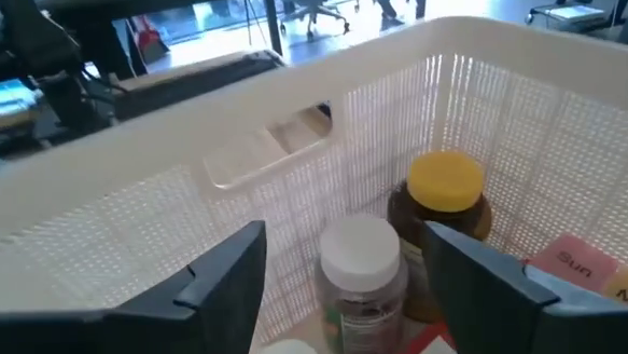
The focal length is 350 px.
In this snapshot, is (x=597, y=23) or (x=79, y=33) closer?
(x=79, y=33)

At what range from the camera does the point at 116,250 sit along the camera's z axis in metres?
0.193

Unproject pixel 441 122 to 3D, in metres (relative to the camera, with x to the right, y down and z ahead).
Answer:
(0.102, -0.043, 0.278)

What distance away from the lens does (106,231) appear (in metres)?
0.186

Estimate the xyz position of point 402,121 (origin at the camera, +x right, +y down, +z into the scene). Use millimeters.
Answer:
(66, -41, 259)

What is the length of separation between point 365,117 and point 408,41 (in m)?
0.056

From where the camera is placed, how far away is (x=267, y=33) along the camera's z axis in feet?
9.744

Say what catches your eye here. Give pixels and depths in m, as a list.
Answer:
- yellow cap (446,182): 0.223 m
- white cap (363,270): 0.201 m

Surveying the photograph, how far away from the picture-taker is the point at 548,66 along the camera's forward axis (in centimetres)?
21.7

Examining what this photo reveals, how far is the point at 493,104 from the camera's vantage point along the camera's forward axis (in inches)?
10.25

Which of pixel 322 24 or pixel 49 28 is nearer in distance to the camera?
pixel 49 28

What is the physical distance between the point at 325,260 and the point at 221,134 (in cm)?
9.6

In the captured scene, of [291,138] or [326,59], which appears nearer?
[326,59]

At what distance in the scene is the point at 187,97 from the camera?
2.113ft

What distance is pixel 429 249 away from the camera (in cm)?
10.0

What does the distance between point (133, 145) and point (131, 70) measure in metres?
0.841

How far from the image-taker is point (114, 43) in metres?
0.835

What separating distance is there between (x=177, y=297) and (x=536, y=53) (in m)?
0.251
